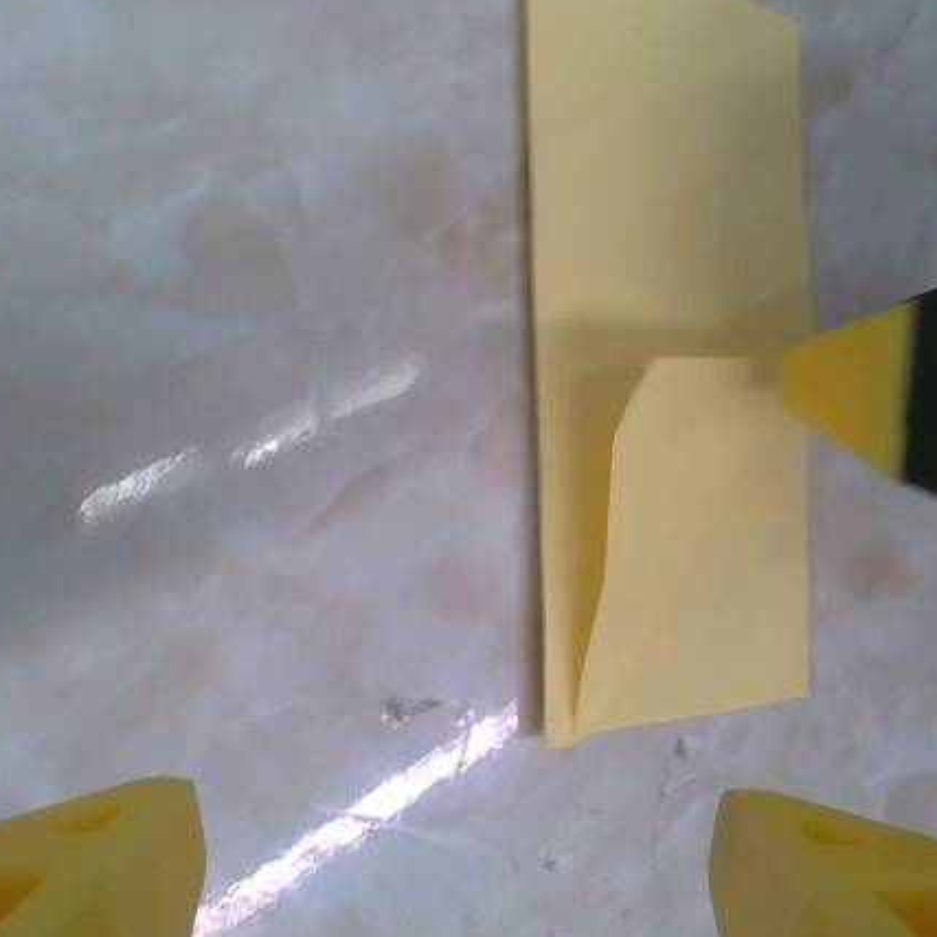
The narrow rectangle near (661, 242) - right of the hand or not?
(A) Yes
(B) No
(A) Yes
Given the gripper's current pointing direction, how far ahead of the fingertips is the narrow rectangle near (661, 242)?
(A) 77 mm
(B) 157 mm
(B) 157 mm
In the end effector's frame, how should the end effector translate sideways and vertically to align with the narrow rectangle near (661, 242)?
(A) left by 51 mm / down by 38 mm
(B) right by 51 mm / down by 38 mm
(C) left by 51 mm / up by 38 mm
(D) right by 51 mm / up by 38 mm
(D) right by 51 mm / up by 38 mm
